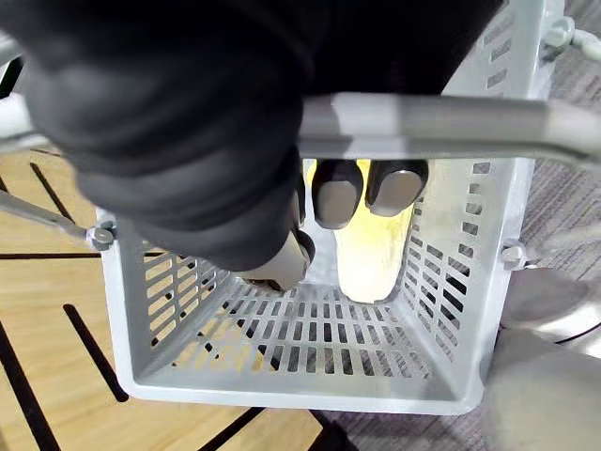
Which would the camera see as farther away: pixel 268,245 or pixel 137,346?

pixel 137,346

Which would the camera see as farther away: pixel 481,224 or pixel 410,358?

pixel 410,358

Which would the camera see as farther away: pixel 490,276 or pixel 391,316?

pixel 391,316

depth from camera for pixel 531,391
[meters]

approx. 0.123 m

